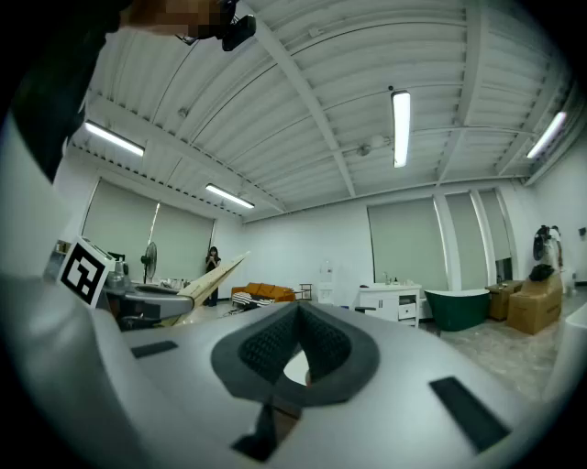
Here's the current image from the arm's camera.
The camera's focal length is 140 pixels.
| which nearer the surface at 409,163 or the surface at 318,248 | surface at 409,163 |
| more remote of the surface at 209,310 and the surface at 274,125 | surface at 209,310 |
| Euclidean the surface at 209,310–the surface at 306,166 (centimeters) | 392 |
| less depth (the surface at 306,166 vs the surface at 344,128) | surface at 344,128 |
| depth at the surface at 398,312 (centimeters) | 183 |
